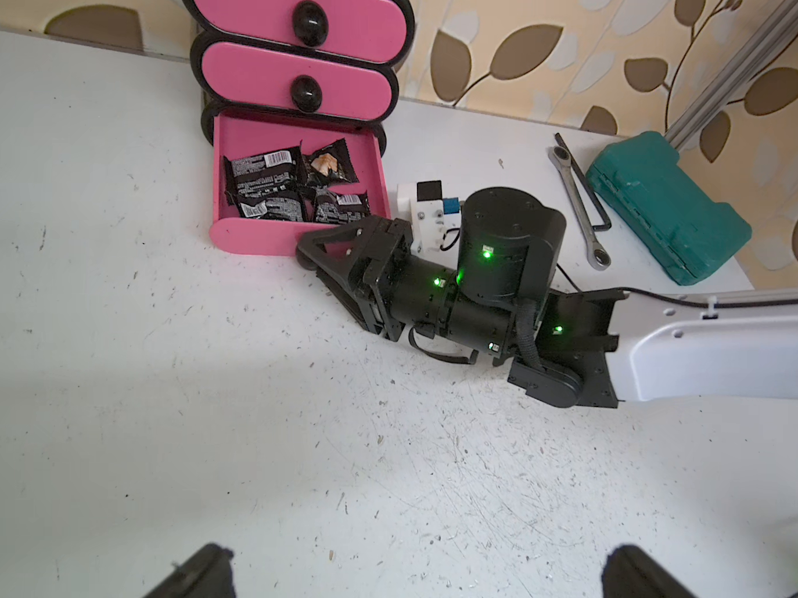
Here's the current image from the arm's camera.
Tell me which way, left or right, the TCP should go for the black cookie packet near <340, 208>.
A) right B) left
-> B)
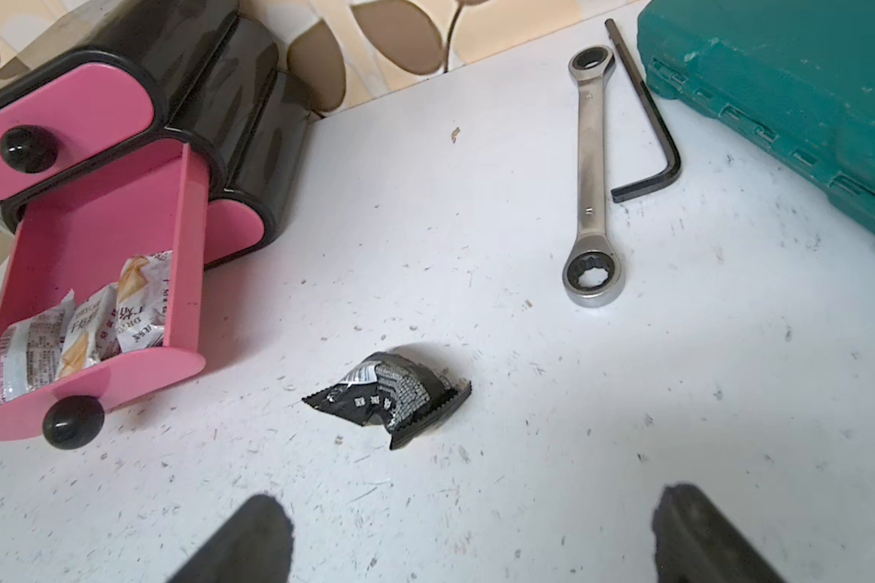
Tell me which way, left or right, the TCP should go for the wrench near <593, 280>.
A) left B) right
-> B)
